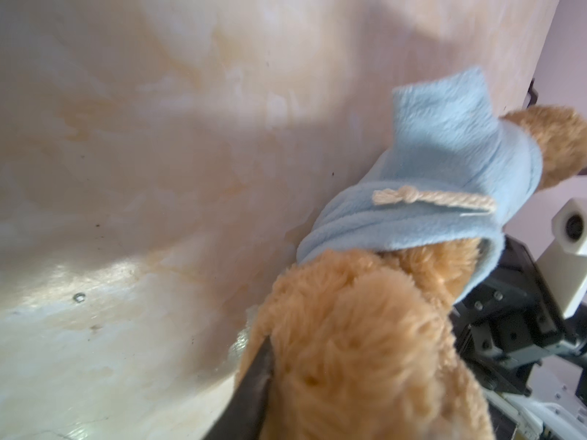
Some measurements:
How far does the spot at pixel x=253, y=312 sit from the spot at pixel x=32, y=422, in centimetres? roughly 9.7cm
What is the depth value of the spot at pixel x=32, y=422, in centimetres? roughly 11.0cm
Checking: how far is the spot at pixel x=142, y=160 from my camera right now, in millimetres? roughly 98mm
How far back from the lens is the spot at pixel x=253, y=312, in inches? roughly 6.5in
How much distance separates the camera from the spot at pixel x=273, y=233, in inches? roughly 6.0in
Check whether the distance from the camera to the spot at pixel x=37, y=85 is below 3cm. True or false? false
